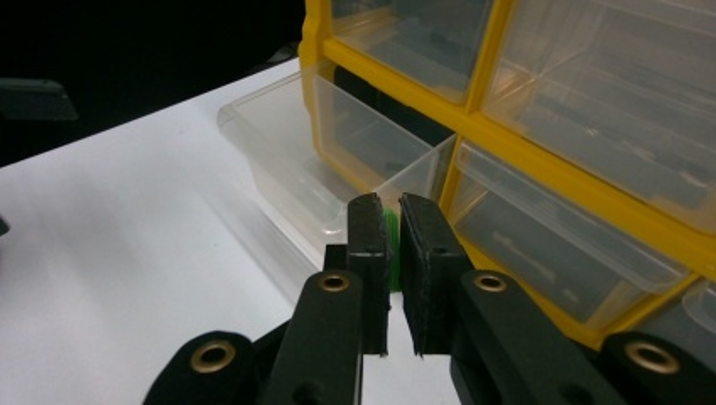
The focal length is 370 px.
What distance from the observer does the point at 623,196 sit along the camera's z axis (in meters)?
0.159

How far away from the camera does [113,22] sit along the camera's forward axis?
775 mm

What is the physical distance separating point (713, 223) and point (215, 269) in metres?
0.278

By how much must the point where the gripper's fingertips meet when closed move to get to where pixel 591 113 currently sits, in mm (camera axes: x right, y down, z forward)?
(91, -44, 43)

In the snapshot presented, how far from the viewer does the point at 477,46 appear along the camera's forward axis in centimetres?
17.9

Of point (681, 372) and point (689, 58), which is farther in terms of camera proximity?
point (689, 58)

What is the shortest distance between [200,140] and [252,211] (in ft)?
0.379

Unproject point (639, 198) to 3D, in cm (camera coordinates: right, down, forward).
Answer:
(12.0, -0.2, 15.5)

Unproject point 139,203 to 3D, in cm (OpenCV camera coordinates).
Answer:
(-18.7, 0.1, 31.4)

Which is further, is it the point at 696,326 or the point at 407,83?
the point at 407,83

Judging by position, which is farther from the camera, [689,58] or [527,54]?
[527,54]

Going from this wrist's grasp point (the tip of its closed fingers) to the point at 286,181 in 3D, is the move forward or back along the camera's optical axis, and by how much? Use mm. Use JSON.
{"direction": "forward", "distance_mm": 80}

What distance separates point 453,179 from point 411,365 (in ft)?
0.390

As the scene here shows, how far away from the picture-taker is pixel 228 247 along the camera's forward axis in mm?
284

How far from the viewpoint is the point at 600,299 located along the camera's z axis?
19.9 centimetres

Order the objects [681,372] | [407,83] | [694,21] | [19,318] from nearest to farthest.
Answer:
[681,372]
[694,21]
[407,83]
[19,318]

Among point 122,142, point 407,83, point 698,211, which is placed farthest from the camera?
point 122,142

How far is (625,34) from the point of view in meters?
0.133

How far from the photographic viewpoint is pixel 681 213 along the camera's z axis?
14.6 centimetres

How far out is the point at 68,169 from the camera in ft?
1.110

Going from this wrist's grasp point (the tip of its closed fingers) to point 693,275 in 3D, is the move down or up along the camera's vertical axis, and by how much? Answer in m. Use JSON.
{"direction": "down", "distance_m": 0.024}

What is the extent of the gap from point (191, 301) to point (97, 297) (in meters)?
0.067

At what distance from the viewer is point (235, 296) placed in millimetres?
257

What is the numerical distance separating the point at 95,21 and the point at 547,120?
3.013 ft

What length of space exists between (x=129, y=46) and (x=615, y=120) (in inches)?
38.15

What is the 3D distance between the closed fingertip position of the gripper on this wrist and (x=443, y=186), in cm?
13.5

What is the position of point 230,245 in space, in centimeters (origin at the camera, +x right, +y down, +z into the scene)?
(-9.9, 3.4, 28.6)
